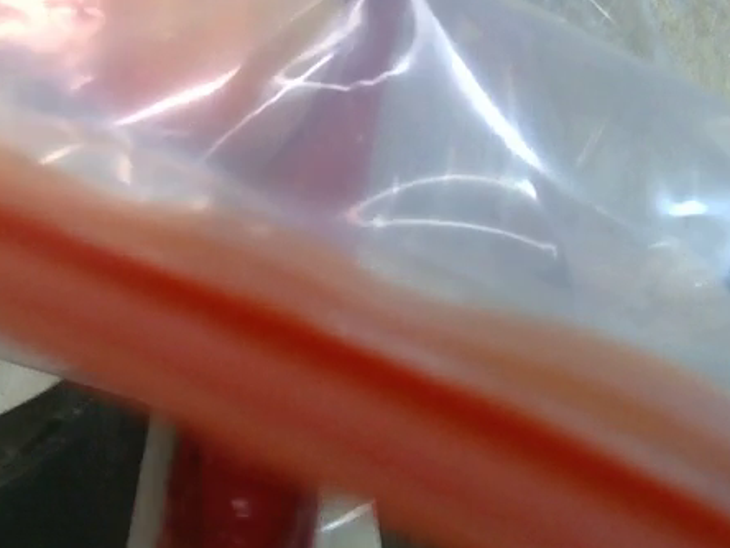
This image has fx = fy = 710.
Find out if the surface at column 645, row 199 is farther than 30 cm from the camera No
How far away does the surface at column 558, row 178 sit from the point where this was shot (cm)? 17.4 cm
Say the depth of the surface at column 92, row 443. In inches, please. 3.9 in
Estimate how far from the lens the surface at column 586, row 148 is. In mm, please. 177 mm
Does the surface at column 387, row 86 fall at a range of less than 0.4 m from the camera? Yes
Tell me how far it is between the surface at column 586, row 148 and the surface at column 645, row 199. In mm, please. 21 mm
